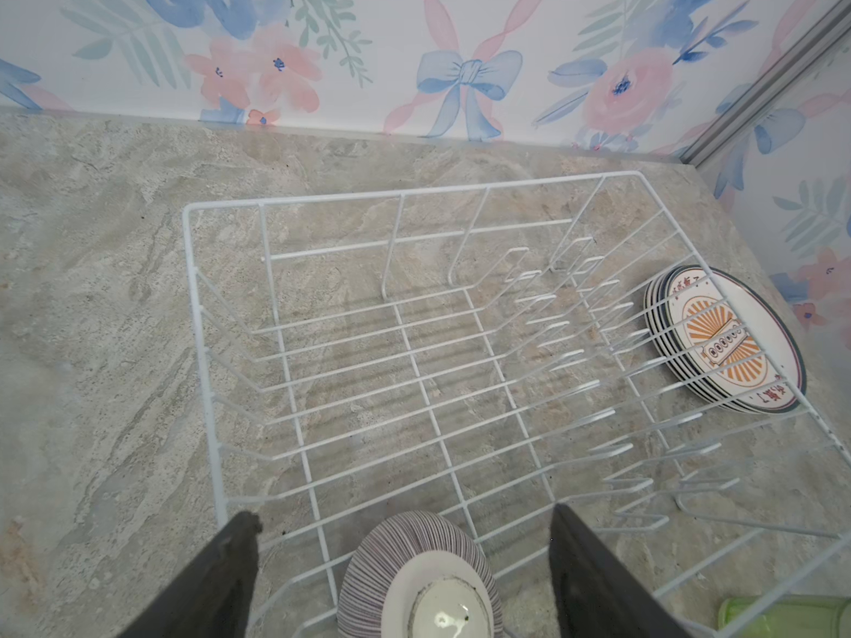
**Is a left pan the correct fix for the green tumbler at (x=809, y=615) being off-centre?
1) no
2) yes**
1)

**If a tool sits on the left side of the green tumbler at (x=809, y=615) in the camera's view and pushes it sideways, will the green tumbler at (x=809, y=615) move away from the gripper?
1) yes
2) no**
1)

